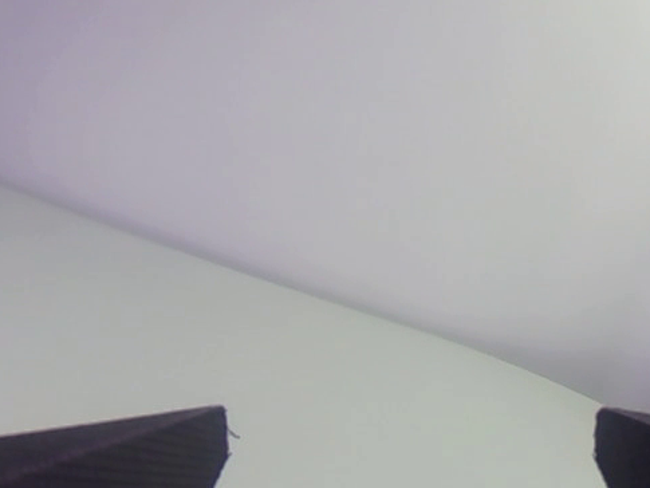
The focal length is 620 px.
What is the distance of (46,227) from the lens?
72.0cm

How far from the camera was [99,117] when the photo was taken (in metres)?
0.787

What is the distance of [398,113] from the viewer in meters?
0.740

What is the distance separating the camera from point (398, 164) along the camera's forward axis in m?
0.756

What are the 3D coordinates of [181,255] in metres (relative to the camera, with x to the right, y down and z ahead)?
(-0.187, 0.014, 0.785)

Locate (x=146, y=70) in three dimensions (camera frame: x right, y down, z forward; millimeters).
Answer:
(-239, -226, 764)

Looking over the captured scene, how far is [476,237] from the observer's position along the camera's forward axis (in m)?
0.766

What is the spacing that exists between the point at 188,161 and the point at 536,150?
445 millimetres

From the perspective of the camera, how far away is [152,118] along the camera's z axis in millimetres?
778

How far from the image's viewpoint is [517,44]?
2.303 ft

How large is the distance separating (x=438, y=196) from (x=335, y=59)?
0.702 ft

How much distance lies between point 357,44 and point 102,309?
0.426 meters

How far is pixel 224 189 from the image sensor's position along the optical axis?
0.790 m

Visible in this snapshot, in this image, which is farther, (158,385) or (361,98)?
(361,98)

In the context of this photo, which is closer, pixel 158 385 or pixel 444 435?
pixel 158 385

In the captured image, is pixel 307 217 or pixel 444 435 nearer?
pixel 444 435

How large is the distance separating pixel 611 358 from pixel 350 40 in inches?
21.93

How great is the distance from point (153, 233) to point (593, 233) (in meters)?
0.586

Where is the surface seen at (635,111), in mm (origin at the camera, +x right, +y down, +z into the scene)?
(392, -174, 703)

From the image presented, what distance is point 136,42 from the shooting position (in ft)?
2.481

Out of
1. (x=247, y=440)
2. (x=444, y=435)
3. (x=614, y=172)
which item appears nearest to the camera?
(x=247, y=440)

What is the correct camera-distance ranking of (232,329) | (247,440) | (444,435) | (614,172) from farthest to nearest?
(614,172), (232,329), (444,435), (247,440)

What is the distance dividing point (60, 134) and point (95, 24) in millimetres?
158
